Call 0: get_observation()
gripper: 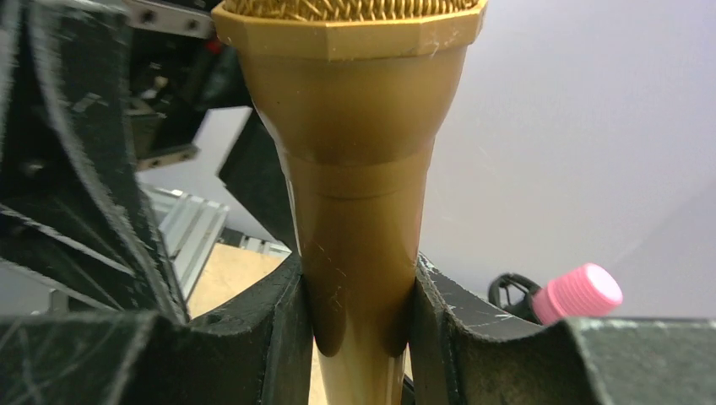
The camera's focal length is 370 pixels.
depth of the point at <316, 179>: 3 inches
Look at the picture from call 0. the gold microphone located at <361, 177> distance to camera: 3 inches
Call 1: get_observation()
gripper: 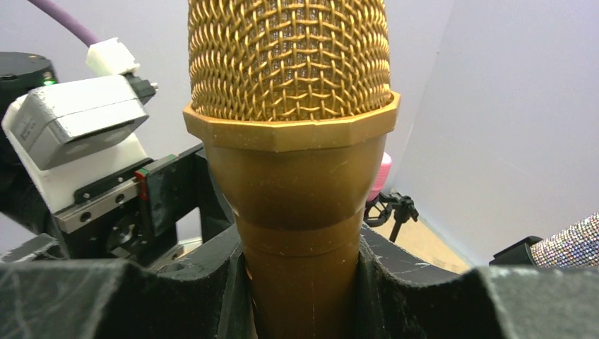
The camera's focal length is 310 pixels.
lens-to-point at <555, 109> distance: 20 inches
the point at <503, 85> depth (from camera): 23 inches
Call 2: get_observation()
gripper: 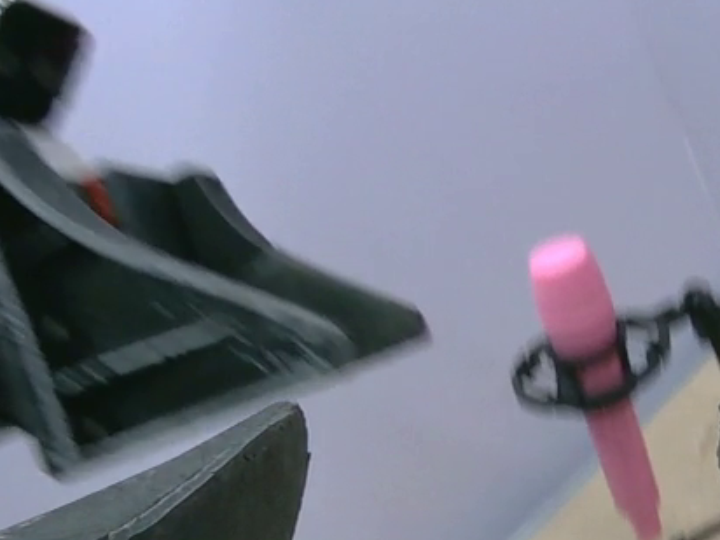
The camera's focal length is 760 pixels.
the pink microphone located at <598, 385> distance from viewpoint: 17 inches
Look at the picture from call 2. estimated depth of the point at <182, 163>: 26 inches
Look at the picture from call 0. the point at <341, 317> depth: 4 inches
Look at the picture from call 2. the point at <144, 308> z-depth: 9 inches
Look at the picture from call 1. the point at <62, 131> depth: 5 inches
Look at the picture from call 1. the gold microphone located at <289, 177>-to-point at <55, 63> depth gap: 15 inches
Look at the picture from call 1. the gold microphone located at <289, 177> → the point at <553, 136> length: 25 inches
